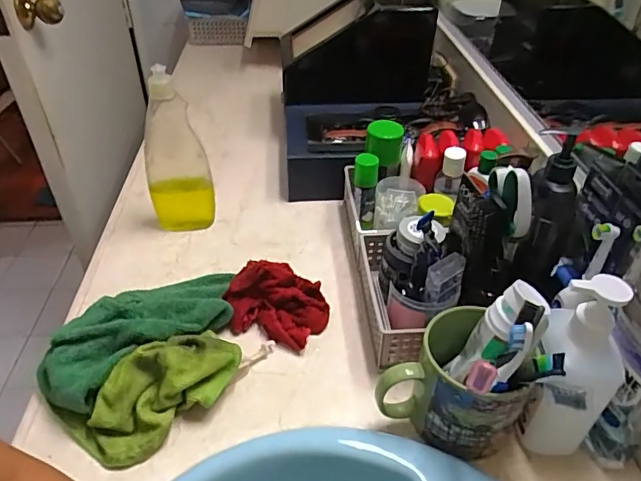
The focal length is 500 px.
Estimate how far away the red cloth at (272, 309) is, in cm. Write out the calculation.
Endpoints: (222, 297), (324, 297)
True span ≈ 12.2 cm
Span in pixels = 324 - 222 = 102 px
Depth = focal length · true span / span in pixels = 500 · 12.2 / 102 = 59.8 cm
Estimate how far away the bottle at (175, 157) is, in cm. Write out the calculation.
Endpoints: (156, 63), (190, 230)
True span ≈ 23.7 cm
Span in pixels = √((190 - 156)² + (230 - 63)²) = 170 px
Depth = focal length · true span / span in pixels = 500 · 23.7 / 170 = 69.7 cm
